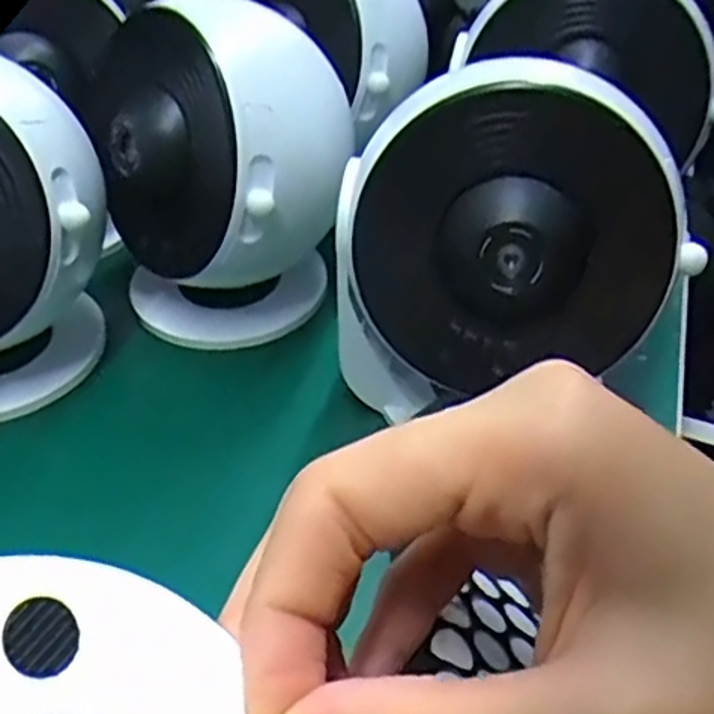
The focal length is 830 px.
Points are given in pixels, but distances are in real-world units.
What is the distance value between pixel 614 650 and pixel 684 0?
28.9cm

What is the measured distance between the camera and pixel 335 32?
359 millimetres

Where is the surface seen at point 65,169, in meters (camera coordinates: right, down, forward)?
(-0.097, -0.062, 0.279)

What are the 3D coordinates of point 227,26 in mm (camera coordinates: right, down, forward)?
(-46, -117, 296)

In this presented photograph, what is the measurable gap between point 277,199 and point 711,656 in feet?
0.71

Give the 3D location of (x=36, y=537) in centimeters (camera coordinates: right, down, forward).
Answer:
(-11.1, 6.3, 29.2)

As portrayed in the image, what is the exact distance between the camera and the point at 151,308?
1.163ft

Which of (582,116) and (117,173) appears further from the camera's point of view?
(117,173)

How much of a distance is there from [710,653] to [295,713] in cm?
5.7

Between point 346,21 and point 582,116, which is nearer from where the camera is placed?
point 582,116

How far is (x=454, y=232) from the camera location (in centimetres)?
25.4

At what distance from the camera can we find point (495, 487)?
0.390ft

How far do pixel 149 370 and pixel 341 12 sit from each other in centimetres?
17.1

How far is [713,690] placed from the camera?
0.11 m

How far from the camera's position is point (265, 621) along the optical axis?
0.393ft

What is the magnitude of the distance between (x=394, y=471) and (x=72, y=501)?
216 mm

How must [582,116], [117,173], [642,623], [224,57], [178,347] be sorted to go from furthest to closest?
1. [178,347]
2. [117,173]
3. [224,57]
4. [582,116]
5. [642,623]

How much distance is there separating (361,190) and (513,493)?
15.8cm

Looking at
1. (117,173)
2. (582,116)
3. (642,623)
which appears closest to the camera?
(642,623)

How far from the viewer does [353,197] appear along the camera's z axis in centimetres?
26.0

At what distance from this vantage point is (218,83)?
279 millimetres

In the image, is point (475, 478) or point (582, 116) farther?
point (582, 116)

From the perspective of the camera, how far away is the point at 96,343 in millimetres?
343
